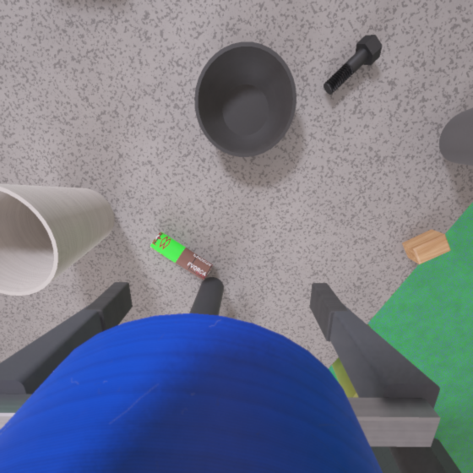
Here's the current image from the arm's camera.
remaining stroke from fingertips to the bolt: 12.1 centimetres.
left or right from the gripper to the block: Right.
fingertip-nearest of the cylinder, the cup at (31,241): The cylinder.
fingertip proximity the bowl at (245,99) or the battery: The battery.
